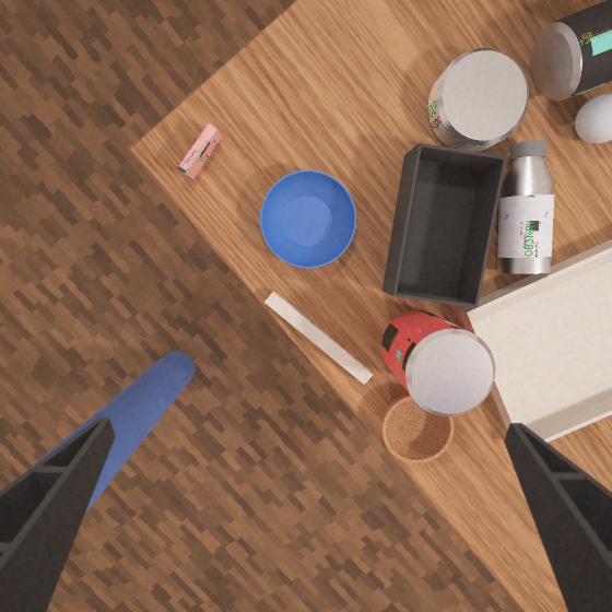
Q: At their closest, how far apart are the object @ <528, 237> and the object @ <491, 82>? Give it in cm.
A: roughly 0.9 cm
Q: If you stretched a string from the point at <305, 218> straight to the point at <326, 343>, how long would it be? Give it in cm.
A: roughly 12.8 cm
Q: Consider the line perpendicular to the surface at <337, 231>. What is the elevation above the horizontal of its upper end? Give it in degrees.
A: roughly 51 deg
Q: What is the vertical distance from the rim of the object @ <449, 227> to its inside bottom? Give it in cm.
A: roughly 4.9 cm
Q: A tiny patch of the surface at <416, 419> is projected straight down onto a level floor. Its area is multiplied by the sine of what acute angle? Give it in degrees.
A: roughly 90 deg
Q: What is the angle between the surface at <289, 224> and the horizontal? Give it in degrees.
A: roughly 2 deg
